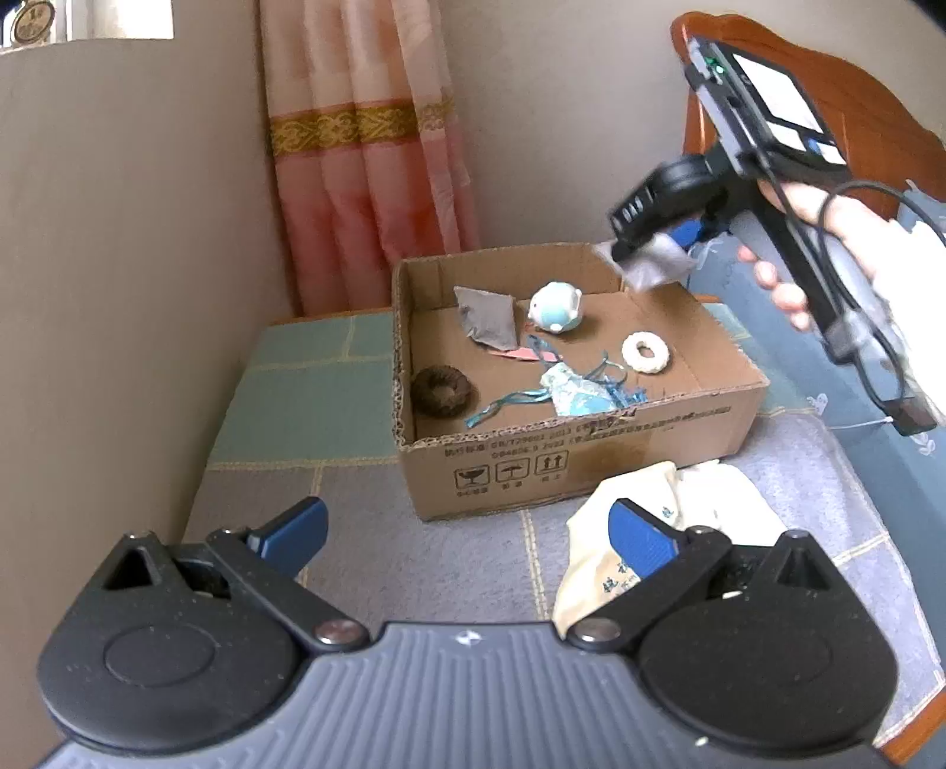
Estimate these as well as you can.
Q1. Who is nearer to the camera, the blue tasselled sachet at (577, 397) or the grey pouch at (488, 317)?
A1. Should be the blue tasselled sachet.

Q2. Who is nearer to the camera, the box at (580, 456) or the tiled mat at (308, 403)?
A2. Should be the box.

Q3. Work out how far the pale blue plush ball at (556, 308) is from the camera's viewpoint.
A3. Estimated at 384 millimetres.

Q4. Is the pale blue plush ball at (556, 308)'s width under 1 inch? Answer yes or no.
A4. no

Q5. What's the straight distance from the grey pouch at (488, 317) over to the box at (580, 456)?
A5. About 183 millimetres apart.

